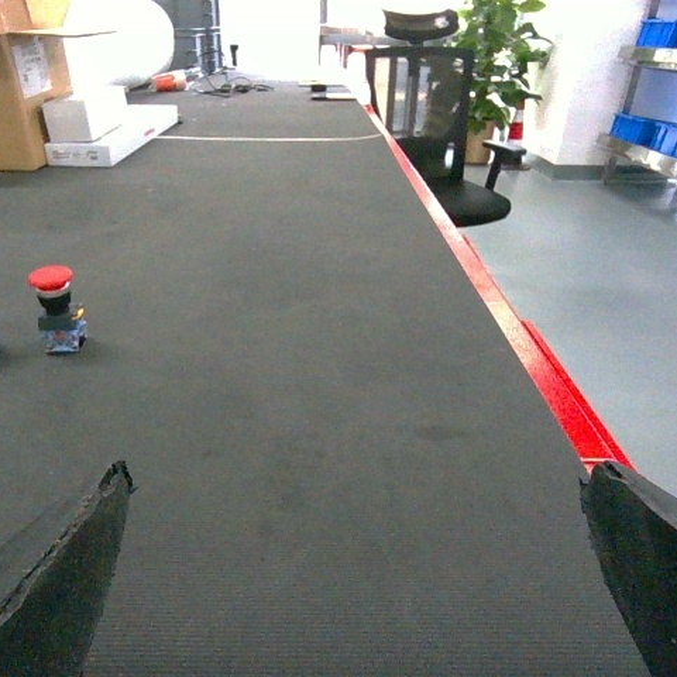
[INFO] sideways alignment to the red strip @ (x=584, y=429): 214 mm to the right.
[INFO] forward gripper travel left to the red strip @ (x=584, y=429): 290 mm.
